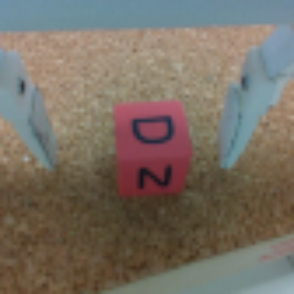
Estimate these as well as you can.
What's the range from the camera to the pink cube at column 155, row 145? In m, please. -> 0.167 metres
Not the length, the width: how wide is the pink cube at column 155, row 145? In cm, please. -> 3.3 centimetres
